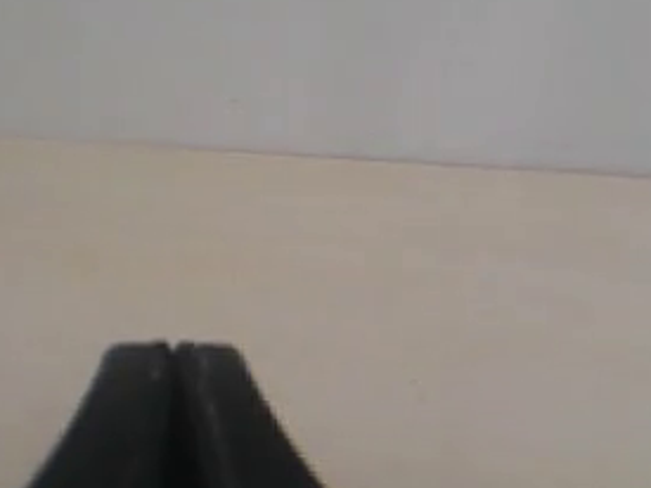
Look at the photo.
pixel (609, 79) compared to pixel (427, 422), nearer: Pixel (427, 422)
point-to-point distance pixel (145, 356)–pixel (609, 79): 24.3 inches
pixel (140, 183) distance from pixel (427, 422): 9.4 inches
